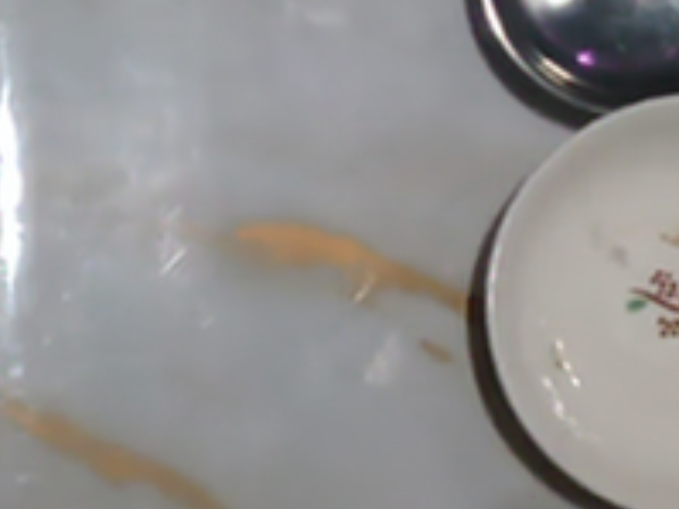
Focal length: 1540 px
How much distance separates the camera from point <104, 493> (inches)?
about 14.9 in
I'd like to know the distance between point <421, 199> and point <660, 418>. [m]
about 0.079 m
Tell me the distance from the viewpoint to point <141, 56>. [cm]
about 39.0 cm
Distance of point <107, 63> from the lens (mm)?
about 388 mm
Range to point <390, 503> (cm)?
about 39.0 cm
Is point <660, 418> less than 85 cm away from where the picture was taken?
yep
